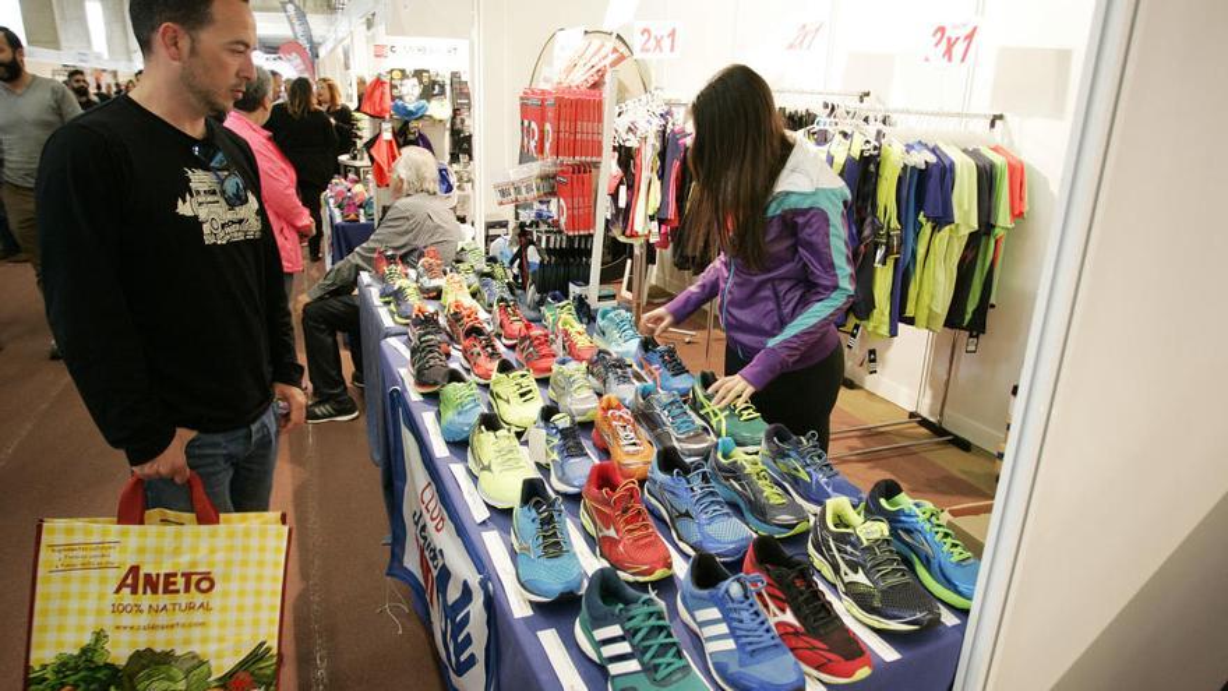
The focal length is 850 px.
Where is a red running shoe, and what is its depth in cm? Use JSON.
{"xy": [623, 526], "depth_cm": 151.0}
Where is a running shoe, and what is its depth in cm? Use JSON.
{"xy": [868, 570], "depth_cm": 140.5}
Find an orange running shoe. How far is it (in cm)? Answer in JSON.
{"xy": [623, 439], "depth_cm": 182.5}
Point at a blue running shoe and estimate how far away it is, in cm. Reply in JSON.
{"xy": [925, 543], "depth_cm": 145.7}
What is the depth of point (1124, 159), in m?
1.02
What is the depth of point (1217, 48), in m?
1.03
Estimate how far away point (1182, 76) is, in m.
1.02
